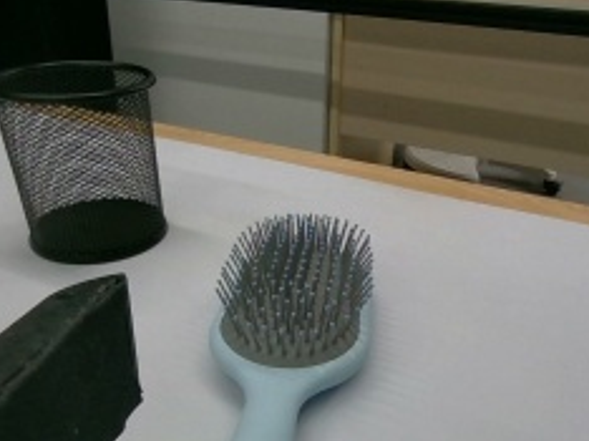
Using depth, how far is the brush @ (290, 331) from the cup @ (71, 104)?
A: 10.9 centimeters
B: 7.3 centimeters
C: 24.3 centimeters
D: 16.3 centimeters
D: 16.3 centimeters
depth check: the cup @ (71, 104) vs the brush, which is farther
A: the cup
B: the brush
A: the cup
